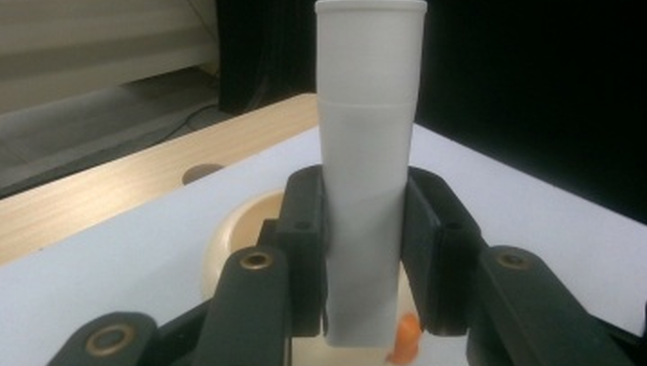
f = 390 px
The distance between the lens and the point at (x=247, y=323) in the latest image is 6 centimetres.
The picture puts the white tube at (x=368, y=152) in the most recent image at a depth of 9 centimetres.
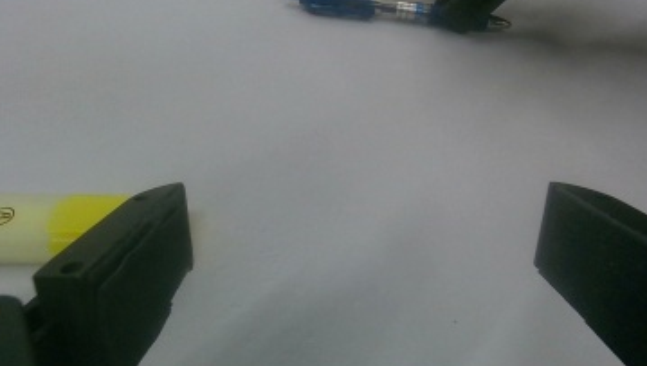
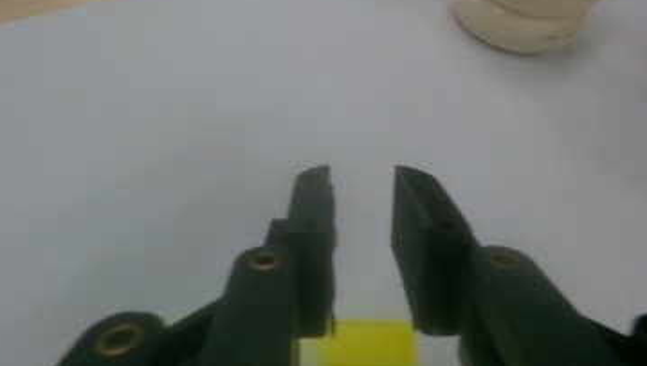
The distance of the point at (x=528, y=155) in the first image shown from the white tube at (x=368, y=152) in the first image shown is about 67 centimetres.
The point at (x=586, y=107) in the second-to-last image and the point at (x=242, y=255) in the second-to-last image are 20 centimetres apart.
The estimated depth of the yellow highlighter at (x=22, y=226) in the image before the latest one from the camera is 13 centimetres.
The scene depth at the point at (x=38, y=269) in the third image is 18 centimetres.
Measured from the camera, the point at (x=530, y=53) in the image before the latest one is 24 centimetres away.
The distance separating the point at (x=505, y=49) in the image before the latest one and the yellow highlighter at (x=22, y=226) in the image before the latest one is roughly 26 centimetres.
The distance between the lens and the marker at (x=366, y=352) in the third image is 16 centimetres.
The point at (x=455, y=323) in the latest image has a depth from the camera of 8 centimetres.
